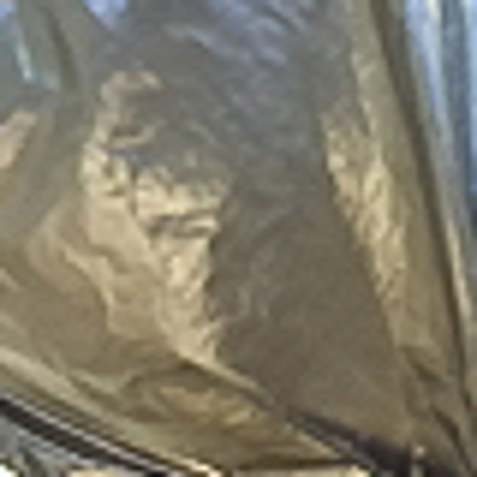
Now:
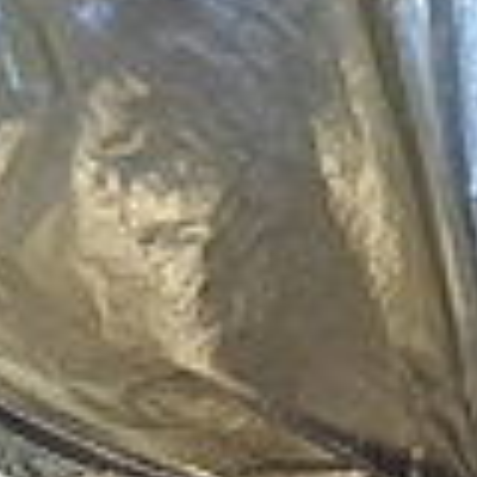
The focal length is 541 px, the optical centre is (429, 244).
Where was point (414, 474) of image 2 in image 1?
[415, 471]
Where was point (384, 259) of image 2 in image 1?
[390, 257]
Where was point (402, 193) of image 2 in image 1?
[408, 191]
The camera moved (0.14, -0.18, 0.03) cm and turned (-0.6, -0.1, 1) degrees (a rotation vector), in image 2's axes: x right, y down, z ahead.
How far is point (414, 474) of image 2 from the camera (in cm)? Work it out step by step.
In image 1: (415, 471)
Lens distortion: small
Without the rotation = (415, 471) rotated by (0.6, 0.1, -1) degrees = (420, 465)
Disparity in y = 465 − 474 = -9 px, too small to triangulate
Depth ≈ 14.1 cm
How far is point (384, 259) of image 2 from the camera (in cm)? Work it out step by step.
In image 1: (390, 257)
Lens distortion: small
Without the rotation = (390, 257) rotated by (0.6, 0.1, -1) degrees = (391, 252)
Disparity in x = 391 − 384 = 7 px, too small to triangulate
Depth ≈ 13.1 cm
